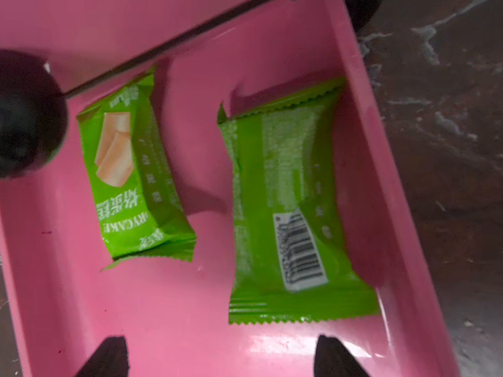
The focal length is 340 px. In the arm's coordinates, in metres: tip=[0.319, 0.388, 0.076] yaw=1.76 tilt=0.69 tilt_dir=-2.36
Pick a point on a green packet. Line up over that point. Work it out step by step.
Green packet: pixel (295, 282)
Going straight down, the gripper lands at: (258, 316)
Error right in the image ≈ 0.014 m
Error up in the image ≈ 0.014 m
Image right, in the arm's axes = (cos(yaw), sin(yaw)) = (cos(1.76), sin(1.76)) = (-0.188, 0.982)
Image up, in the arm's axes = (-sin(yaw), cos(yaw)) = (-0.982, -0.188)
Move = error right · image right + error up · image up = 0.014 · (-0.188, 0.982) + 0.014 · (-0.982, -0.188) = (-0.016, 0.011) m
Goal = tip + move = (0.319, 0.388) + (-0.016, 0.011) = (0.303, 0.399) m
Length of the move = √((-0.016)² + 0.011²) = 0.019 m
Already lined up (within 0.02 m)? 0.019 < 0.02, so yes
